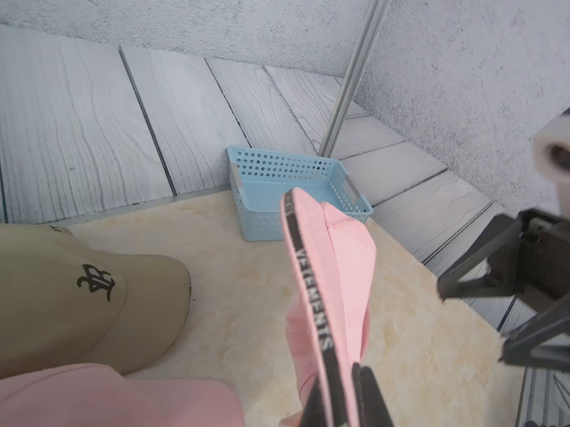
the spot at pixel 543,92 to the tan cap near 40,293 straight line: 79.6 centimeters
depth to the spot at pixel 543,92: 44.7 centimeters
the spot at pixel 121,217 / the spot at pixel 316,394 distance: 53.0 centimeters
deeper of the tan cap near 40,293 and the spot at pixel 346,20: the spot at pixel 346,20
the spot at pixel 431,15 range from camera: 56.8 centimeters
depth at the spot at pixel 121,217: 52.4 centimeters
